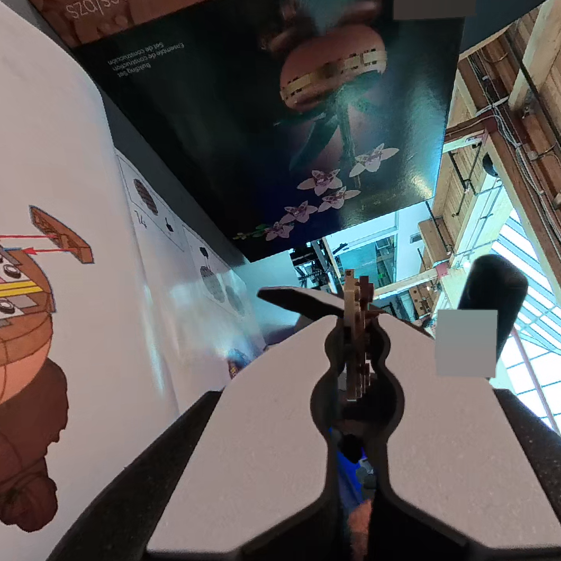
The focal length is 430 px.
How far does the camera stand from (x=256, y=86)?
25.7 centimetres

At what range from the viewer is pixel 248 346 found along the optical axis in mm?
303

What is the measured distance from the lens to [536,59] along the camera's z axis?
412.8cm

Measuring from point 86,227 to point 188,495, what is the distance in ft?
0.311

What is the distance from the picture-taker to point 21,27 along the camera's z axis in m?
0.157

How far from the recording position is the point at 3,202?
0.390ft

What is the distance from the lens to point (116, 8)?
0.692 ft

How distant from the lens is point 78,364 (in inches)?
4.47

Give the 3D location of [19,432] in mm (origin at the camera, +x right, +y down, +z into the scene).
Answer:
(-51, 32, 92)

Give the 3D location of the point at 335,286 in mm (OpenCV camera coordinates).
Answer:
(649, 132, 4717)

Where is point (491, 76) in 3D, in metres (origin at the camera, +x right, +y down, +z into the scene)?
(2.470, -2.257, 4.976)

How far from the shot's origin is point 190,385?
185 millimetres

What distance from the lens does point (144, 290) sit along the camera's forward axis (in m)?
0.161
